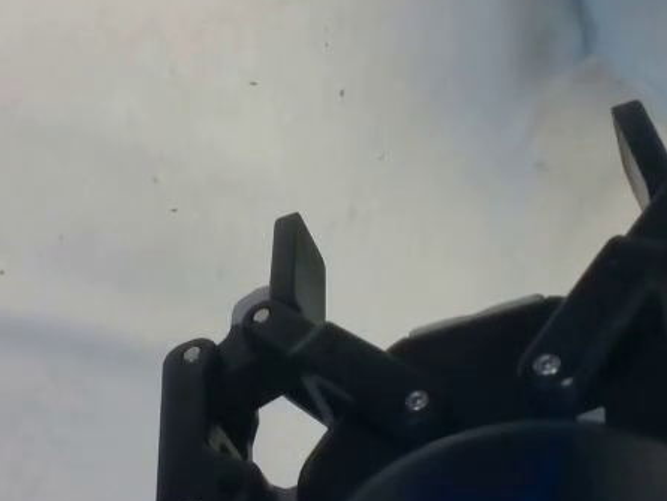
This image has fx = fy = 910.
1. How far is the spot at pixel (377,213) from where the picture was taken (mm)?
626mm.
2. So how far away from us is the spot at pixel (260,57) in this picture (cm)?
54.6cm.
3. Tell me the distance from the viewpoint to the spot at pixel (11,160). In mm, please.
547mm.
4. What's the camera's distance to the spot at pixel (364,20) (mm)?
547mm.
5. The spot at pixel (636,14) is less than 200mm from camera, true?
No.
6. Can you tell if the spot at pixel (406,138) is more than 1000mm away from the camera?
No.
